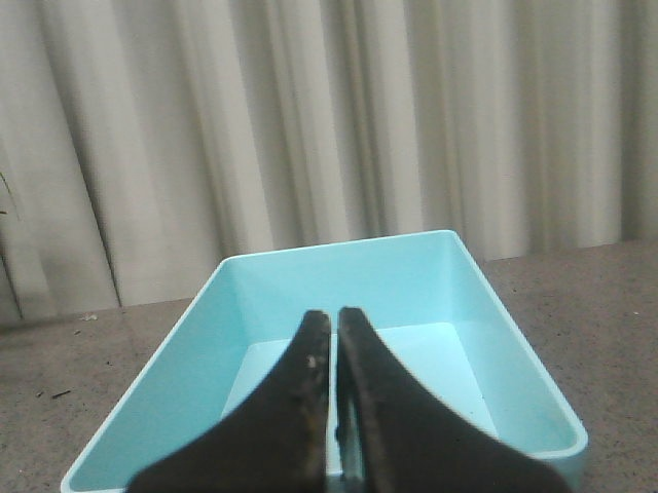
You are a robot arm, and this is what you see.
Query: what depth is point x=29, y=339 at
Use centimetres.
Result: Its depth is about 64.1cm.
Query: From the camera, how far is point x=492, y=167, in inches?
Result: It's 26.9in away.
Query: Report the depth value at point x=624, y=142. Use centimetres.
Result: Its depth is about 67.9cm.
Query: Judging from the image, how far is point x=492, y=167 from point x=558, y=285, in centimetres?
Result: Around 17.5cm.
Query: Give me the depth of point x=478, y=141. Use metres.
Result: 0.680m from the camera.
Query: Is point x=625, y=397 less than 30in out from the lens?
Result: Yes.
